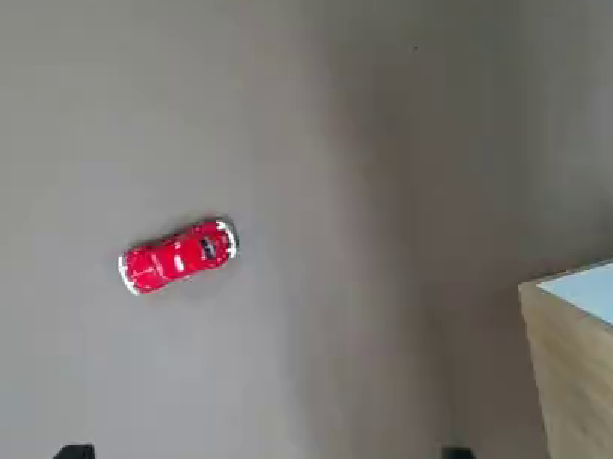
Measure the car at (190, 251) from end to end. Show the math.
Actual size ≈ 12.0 cm
Opposite edges: (123, 278), (234, 235)
Apparent size = √((234 - 123)² + (278 - 235)²) = 119 px
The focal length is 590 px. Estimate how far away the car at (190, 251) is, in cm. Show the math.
Depth = focal length × actual size / apparent size = 590 × 12.0 / 119 = 59.5 cm
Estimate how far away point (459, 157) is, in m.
0.60
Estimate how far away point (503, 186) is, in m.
0.61
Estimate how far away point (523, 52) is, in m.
0.58
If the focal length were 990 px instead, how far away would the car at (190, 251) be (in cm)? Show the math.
Depth = focal length × actual size / apparent size = 990 × 12.0 / 119 = 99.8 cm
